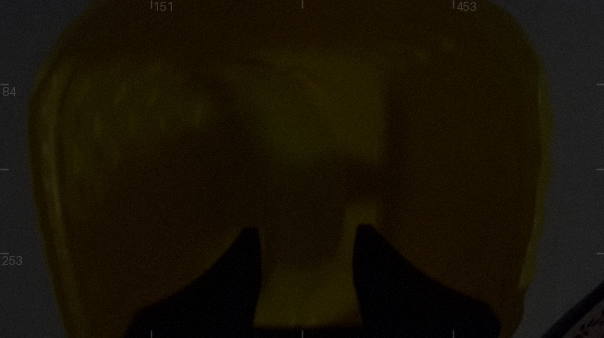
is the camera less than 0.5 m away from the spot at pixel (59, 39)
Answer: Yes.
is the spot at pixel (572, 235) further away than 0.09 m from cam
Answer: Yes.
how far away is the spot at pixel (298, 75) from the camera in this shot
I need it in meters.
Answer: It's roughly 0.191 m from the lens.
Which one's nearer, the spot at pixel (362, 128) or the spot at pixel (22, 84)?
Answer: The nearer one is the spot at pixel (362, 128).
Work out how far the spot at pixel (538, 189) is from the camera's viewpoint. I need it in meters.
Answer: Its depth is about 0.206 m.
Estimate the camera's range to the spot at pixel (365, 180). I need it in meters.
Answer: I'd say 0.197 m.
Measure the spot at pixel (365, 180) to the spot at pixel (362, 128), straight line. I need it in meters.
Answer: My estimate is 0.029 m.
